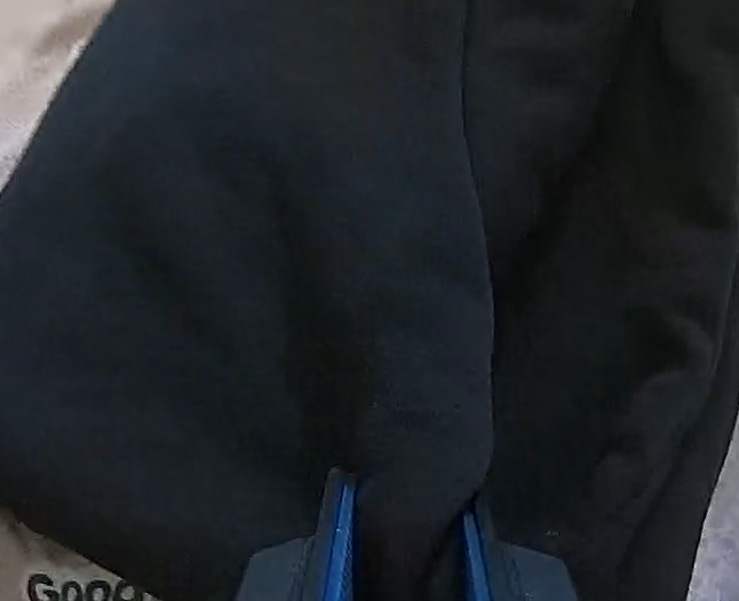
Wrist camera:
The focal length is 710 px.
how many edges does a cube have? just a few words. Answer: twelve edges
Say the depth of the surface at [535, 268]. Answer: Estimated at 0.137 metres.
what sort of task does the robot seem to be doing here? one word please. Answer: laundry
For this image, determine the depth of the surface at [734, 327]. Answer: 0.129 metres from the camera.
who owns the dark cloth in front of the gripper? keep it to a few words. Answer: can't tell from the photo
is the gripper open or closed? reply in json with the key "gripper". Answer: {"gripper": "open"}
